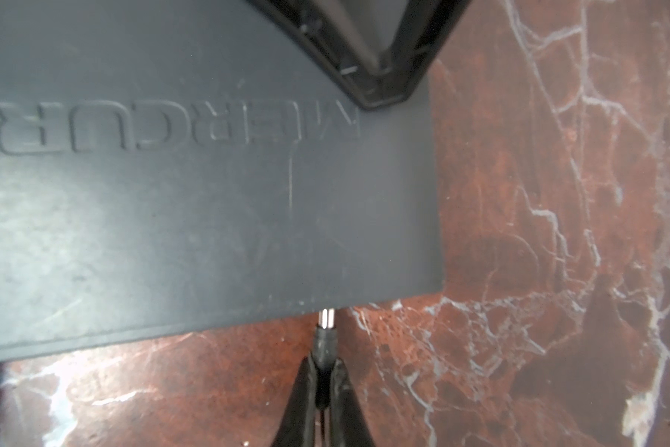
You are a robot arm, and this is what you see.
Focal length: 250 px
To point straight at the plug at [326, 326], the robot's hand shifts in its camera picture up.
Seen from the wrist camera, the plug at [326, 326] is offset from the fingertips by 0.004m to the right.
Looking through the camera, the plug at [326, 326] is about 0.088m away.
